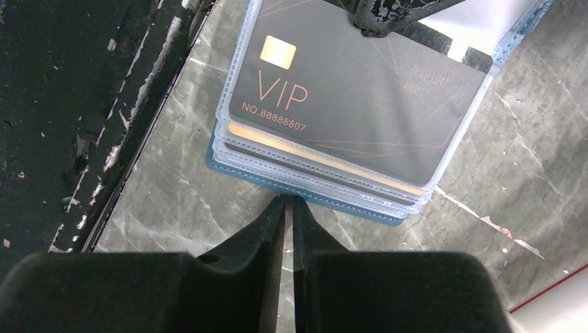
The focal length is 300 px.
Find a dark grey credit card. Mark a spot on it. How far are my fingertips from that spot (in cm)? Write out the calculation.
Where the fingertips would meet: pixel (287, 203), depth ≈ 14.9 cm
Dark grey credit card: pixel (366, 97), depth ≈ 11.4 cm
Forward = object depth - fingertip depth = 11.4 - 14.9 = -3.5 cm
Right of the fingertips ≈ 3.1 cm
Down from the fingertips ≈ -4.4 cm
Straight-line distance = √(forward² + right² + down²) = √((-3.5)² + 3.1² + (-4.4)²) = 6.4 cm
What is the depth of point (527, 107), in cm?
14.2
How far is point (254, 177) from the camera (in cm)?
13.6
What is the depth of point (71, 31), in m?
0.12
